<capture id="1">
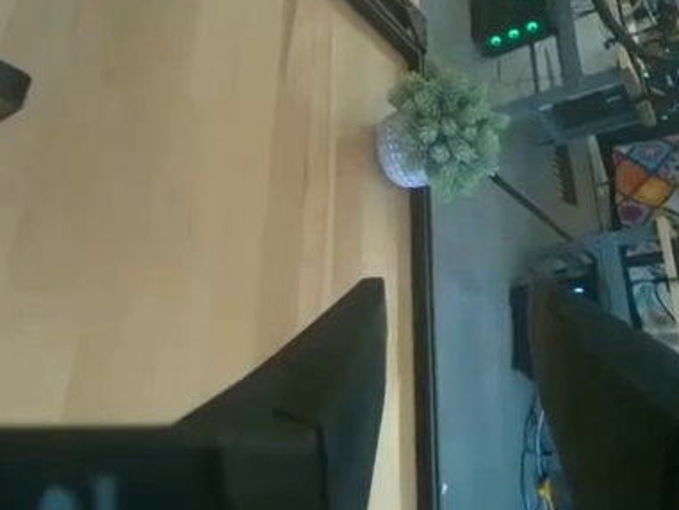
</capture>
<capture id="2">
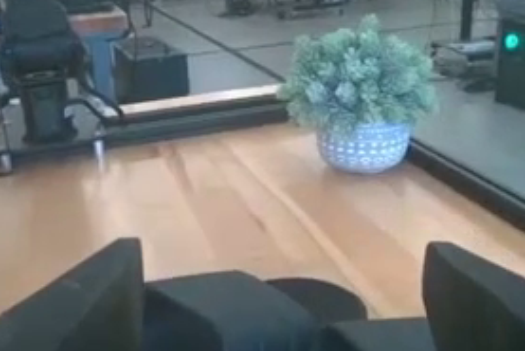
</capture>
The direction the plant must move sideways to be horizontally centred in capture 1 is left.
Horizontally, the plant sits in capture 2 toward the right.
